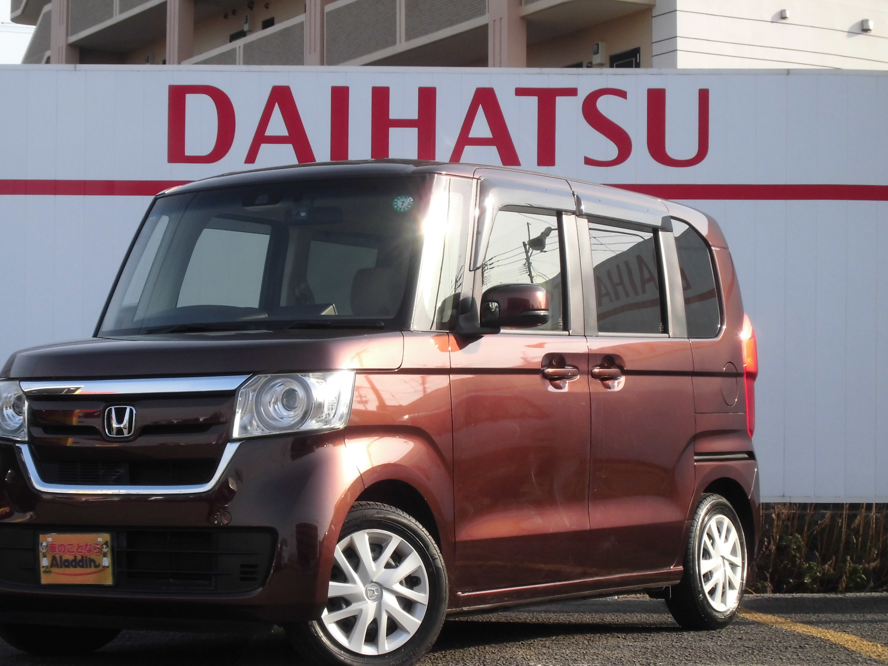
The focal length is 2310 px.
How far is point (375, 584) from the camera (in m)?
7.230
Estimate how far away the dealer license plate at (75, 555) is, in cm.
740.4
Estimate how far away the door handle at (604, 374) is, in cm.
846.6
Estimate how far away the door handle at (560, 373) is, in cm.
817.3
